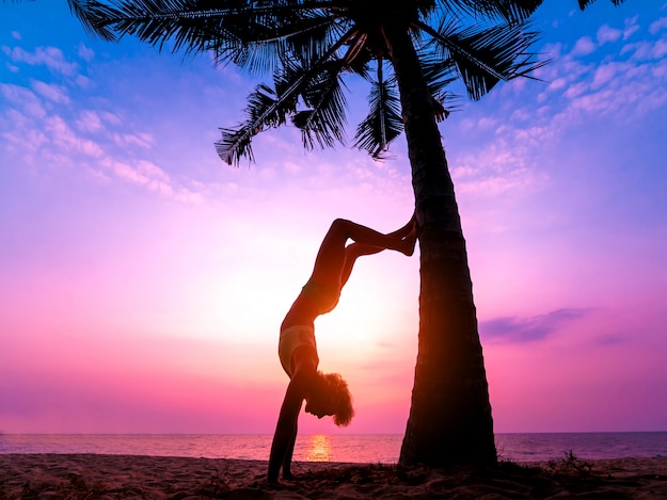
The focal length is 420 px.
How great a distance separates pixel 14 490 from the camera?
153 inches

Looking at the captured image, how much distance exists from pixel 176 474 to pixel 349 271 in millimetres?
3561

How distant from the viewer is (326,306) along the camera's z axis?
15.5 ft

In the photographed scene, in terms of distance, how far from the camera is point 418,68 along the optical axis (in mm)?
5717

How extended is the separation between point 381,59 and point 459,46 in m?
1.56

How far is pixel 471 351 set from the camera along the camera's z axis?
3997 millimetres

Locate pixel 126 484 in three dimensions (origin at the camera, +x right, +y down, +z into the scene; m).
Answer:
(-2.19, 2.48, 4.43)

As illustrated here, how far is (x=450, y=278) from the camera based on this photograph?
14.0 feet

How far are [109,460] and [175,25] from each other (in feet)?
25.3

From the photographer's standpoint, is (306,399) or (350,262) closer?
(306,399)

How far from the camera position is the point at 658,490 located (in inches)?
100

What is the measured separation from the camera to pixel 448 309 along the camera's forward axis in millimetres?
4146

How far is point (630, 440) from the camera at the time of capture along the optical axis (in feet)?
168

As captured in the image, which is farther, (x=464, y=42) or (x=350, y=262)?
(x=464, y=42)

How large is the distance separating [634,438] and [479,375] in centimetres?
7236

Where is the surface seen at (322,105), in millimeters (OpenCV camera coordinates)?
(-229, -3174, 9165)

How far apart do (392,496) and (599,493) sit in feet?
4.16

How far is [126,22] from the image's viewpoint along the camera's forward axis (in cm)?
671

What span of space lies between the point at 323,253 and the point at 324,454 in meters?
27.9

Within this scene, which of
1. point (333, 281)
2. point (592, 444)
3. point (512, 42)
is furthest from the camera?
point (592, 444)

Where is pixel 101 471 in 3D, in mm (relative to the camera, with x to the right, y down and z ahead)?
(-3234, 3104, 5856)

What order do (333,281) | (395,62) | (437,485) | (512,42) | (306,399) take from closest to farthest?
(437,485), (306,399), (333,281), (395,62), (512,42)

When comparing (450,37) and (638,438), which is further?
(638,438)
